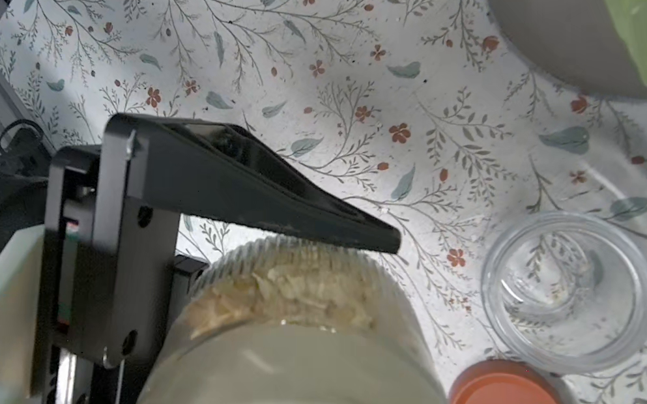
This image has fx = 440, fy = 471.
Identify whichever of the spot at pixel 224,179 and the spot at pixel 19,136 lies farther from the camera.
the spot at pixel 19,136
Work out how far the spot at pixel 16,69 is from the camera's viewpoint. Answer in m.
0.510 meters
Does the camera see the spot at pixel 152,2 at a greater distance than the spot at pixel 646,324?
yes
From the camera's point of view, is the spot at pixel 159,252 more than 0.3 meters away?
no
camera to the spot at pixel 2,57 distance pls
Answer in m.
0.518 meters
